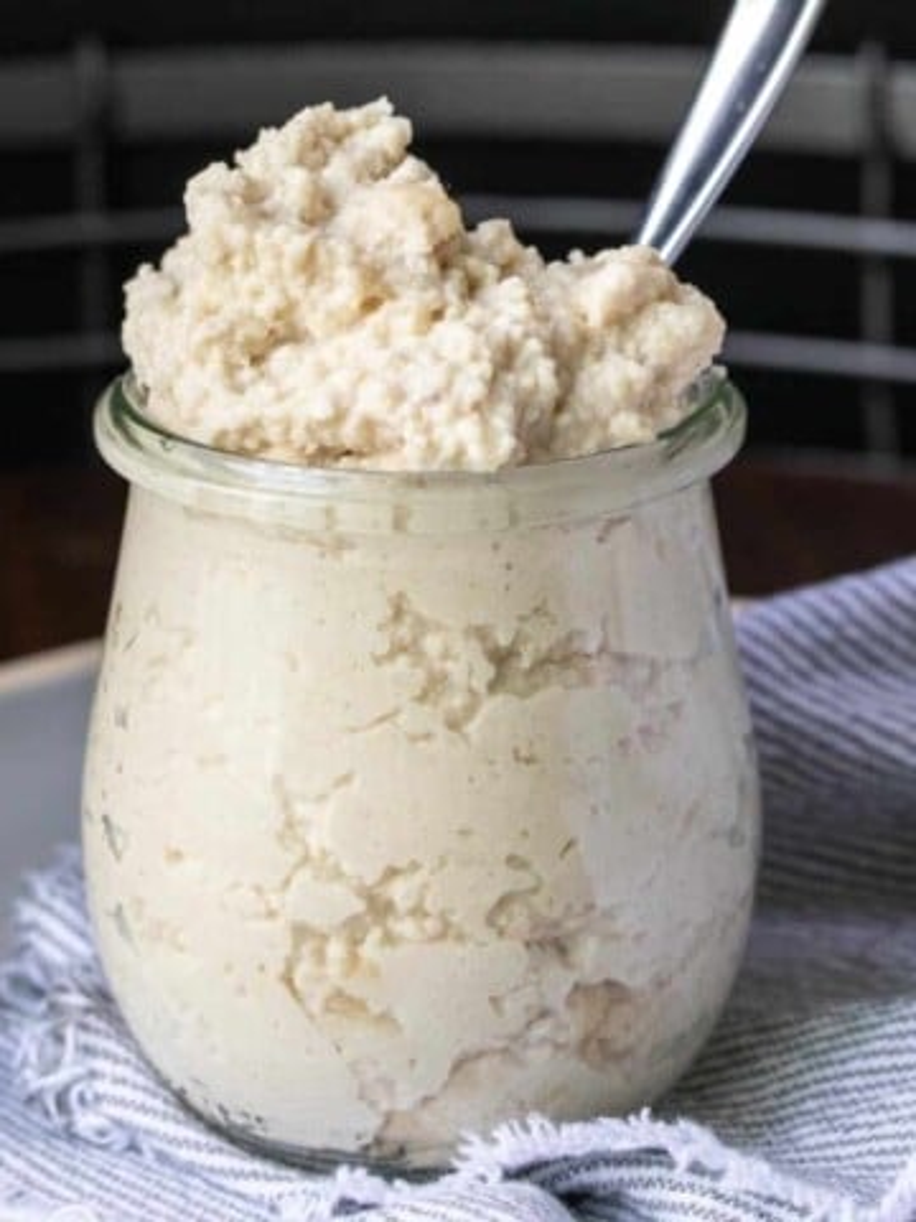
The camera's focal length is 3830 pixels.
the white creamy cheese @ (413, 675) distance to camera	40cm
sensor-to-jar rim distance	39cm
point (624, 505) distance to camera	40cm
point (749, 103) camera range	45cm
